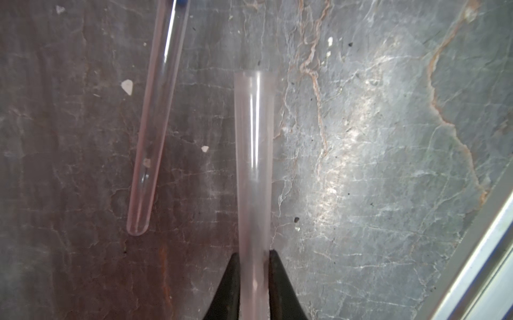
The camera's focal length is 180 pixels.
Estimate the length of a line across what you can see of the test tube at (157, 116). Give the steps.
Real size ~ 1.8 cm
Opposite edges: (142, 115), (168, 118)
Apparent size = sqrt((168 - 142)**2 + (118 - 115)**2) = 26 px
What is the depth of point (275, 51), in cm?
10.5
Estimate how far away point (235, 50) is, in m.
0.108
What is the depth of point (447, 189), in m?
0.109
